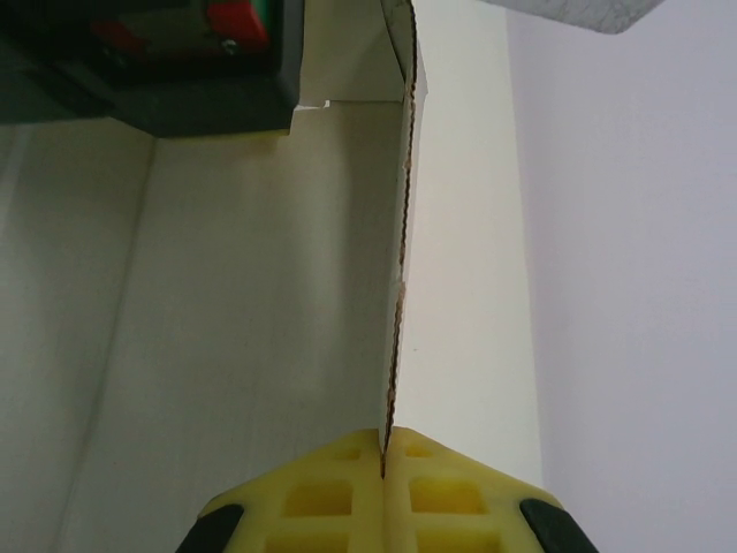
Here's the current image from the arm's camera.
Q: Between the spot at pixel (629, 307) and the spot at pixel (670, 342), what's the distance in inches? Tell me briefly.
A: Roughly 2.0 in in a straight line.
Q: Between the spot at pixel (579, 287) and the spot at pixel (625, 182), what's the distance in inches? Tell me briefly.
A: Roughly 4.7 in in a straight line.
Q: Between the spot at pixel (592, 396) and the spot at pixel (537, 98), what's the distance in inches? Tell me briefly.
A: Roughly 13.4 in in a straight line.
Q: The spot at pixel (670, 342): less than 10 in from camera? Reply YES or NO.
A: NO
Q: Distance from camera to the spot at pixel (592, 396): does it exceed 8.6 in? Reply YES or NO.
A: YES
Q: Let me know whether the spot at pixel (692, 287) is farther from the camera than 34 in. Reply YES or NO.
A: NO
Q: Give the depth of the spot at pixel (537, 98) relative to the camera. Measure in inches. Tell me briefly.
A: It's about 19.4 in away.
